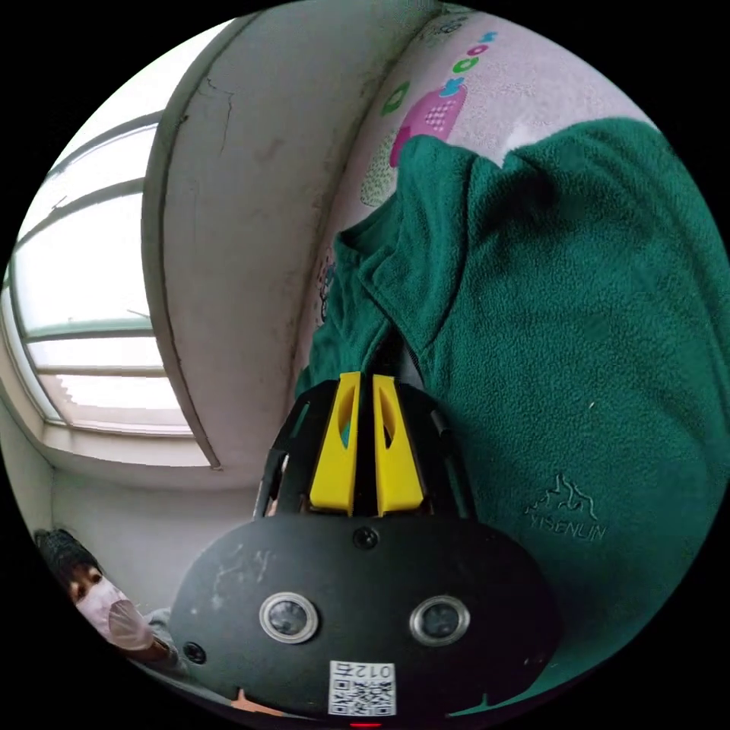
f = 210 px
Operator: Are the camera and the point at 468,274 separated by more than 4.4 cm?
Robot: Yep.
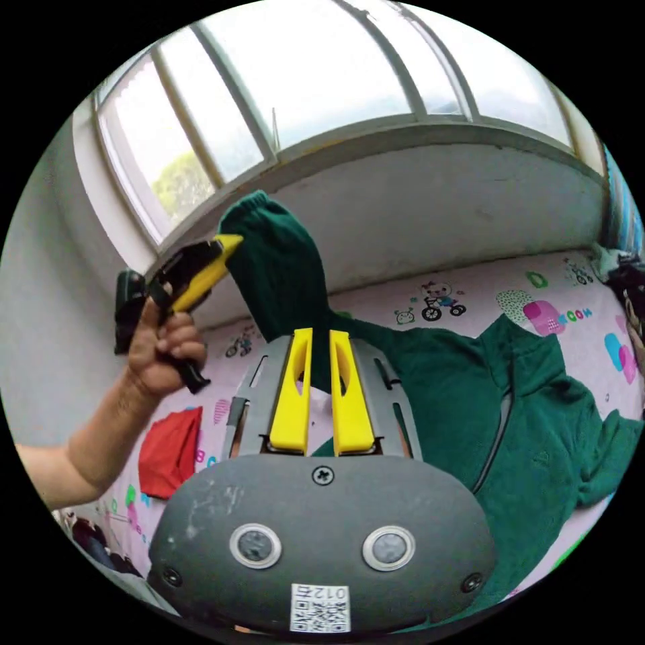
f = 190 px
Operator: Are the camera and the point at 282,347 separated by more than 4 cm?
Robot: Yep.
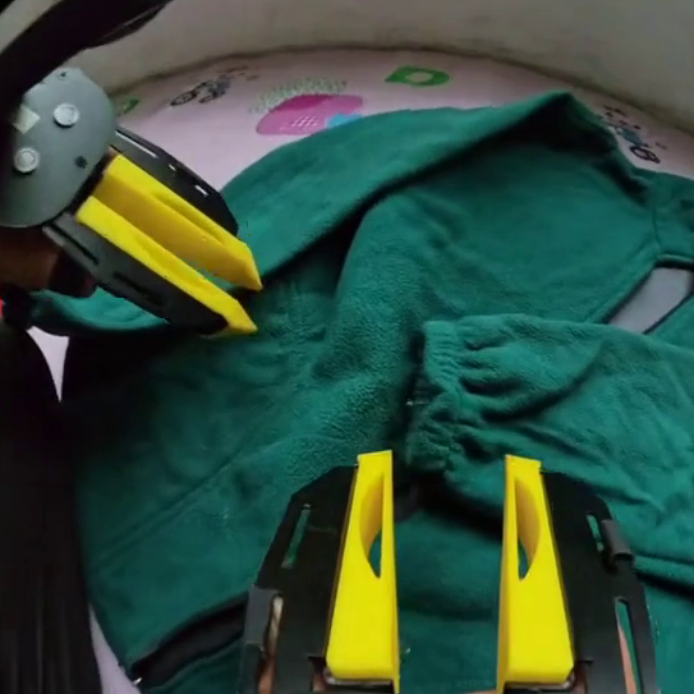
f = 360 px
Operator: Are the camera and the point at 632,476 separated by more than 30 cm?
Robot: Nope.
